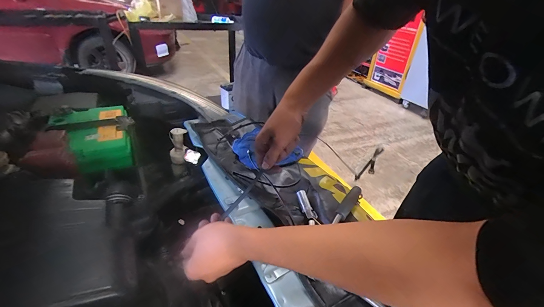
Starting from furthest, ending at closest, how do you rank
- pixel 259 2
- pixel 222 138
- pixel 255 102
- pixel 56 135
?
pixel 255 102 → pixel 259 2 → pixel 222 138 → pixel 56 135

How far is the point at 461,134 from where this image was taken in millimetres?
237

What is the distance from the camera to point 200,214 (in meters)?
0.638

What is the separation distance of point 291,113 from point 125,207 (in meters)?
0.314

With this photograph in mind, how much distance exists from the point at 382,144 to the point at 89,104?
2195 mm

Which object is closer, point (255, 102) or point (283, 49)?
point (283, 49)

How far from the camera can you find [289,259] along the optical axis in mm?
278

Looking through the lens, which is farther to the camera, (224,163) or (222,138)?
(222,138)

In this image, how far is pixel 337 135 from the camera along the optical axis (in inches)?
97.08

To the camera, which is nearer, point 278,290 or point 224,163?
point 278,290

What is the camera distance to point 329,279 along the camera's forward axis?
0.247 metres

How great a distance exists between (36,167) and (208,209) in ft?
1.143

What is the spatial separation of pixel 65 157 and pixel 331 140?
2153 mm

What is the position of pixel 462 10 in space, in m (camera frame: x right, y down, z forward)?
(0.166, -0.124, 0.220)

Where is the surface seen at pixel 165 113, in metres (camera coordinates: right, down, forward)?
(-0.368, -0.137, 0.869)

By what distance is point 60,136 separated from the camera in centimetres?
50.6

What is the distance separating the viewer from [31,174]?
408mm

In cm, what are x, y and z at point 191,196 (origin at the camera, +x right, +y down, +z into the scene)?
(-20.7, 10.9, 64.8)

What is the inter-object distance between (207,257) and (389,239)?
0.217 m

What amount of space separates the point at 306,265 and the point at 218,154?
43.6 cm

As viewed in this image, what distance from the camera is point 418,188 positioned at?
54.9 cm

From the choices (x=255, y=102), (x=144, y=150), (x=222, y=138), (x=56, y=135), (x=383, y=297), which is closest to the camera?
(x=383, y=297)

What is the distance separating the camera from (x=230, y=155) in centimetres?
64.6
